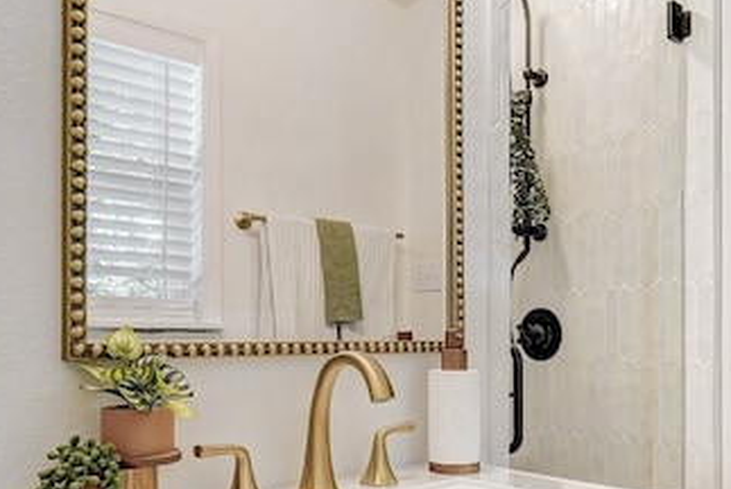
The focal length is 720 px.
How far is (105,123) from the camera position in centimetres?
104

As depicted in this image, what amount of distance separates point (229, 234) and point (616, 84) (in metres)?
1.30

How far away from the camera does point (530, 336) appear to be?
1.93m

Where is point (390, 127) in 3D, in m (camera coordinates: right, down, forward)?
(0.05, -0.21, 1.37)

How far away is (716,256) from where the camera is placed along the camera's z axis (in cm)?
183

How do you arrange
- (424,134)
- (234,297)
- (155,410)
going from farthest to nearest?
1. (424,134)
2. (234,297)
3. (155,410)

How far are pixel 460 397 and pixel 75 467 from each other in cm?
64

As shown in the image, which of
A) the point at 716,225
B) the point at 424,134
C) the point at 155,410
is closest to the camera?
the point at 155,410

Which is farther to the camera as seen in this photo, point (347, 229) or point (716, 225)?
point (716, 225)

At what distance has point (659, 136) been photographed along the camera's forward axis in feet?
6.37

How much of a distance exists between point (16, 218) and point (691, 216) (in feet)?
5.26

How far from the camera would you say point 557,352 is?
1936 millimetres

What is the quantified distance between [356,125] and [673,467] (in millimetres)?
1277

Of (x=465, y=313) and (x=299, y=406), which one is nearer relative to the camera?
(x=299, y=406)

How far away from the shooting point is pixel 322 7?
4.31 ft

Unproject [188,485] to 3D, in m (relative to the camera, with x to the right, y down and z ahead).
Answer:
(-0.26, 0.35, 1.05)

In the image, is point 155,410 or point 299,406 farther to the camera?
point 299,406

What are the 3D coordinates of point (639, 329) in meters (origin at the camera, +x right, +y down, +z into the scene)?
(0.76, 0.23, 1.91)

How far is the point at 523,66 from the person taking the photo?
6.44 feet

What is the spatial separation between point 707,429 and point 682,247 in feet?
1.61

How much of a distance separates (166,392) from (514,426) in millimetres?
1003

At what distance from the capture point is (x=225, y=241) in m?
1.13

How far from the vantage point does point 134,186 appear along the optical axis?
106cm
